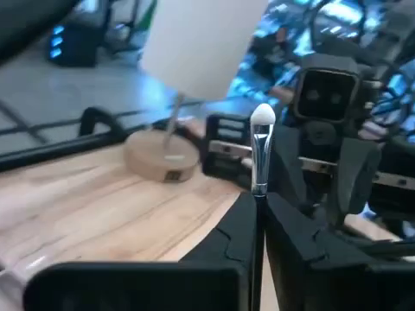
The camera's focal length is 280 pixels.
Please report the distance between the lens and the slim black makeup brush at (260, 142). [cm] 10.2cm
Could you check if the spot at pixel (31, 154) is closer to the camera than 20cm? no
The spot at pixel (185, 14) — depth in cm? 39.5cm
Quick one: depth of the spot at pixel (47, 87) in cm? 264.7cm
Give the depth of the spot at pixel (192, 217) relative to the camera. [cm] 46.0cm
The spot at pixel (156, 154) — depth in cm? 53.1cm
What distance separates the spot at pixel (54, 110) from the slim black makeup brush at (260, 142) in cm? 255.6cm
